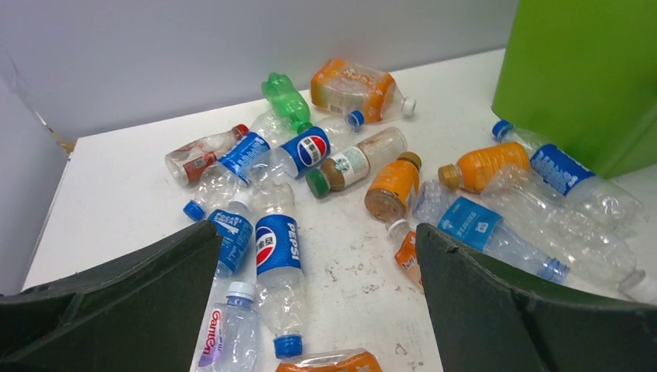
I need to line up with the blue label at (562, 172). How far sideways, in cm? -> right by 32.5 cm
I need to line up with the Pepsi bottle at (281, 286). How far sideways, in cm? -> left by 4.9 cm
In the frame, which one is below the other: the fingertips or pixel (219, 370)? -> pixel (219, 370)
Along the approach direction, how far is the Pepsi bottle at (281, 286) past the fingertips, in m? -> 0.080 m
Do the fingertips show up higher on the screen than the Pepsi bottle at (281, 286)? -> yes
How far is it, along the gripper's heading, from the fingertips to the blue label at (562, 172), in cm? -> 22.9 cm
